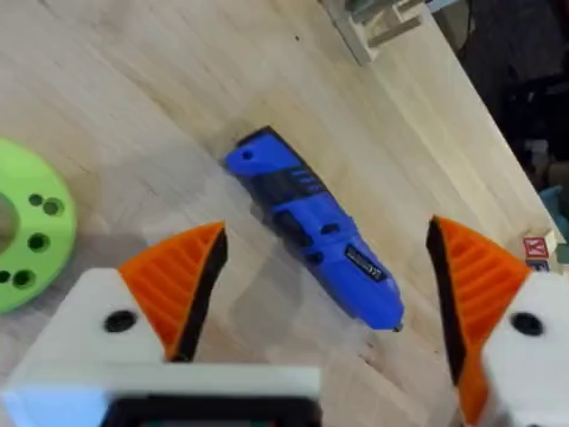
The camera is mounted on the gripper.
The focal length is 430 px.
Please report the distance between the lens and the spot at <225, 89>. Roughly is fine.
13in
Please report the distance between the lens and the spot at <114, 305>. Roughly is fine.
5in
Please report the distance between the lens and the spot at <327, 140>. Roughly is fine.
15in
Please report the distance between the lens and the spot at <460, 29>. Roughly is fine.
78in
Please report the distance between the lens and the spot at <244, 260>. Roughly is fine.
13in
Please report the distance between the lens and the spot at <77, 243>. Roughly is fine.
10in
